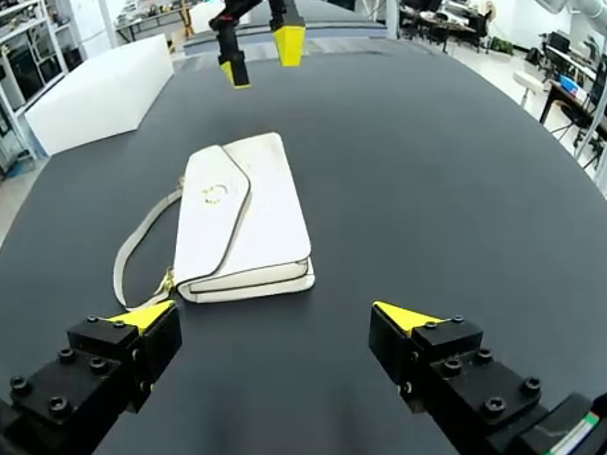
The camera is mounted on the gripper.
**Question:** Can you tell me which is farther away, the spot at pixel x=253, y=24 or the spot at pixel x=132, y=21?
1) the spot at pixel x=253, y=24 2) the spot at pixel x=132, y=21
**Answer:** 2) the spot at pixel x=132, y=21

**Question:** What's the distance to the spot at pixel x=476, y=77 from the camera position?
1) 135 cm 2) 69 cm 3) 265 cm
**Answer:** 2) 69 cm

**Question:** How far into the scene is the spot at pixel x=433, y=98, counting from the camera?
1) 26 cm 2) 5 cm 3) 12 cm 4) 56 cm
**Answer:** 4) 56 cm

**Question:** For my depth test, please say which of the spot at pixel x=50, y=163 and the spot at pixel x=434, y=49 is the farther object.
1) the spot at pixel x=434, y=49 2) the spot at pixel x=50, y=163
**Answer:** 1) the spot at pixel x=434, y=49

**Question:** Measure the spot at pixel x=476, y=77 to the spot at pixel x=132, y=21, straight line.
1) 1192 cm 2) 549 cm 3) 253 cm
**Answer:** 2) 549 cm

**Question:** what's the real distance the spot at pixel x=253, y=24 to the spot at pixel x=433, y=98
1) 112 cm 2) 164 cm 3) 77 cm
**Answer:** 1) 112 cm

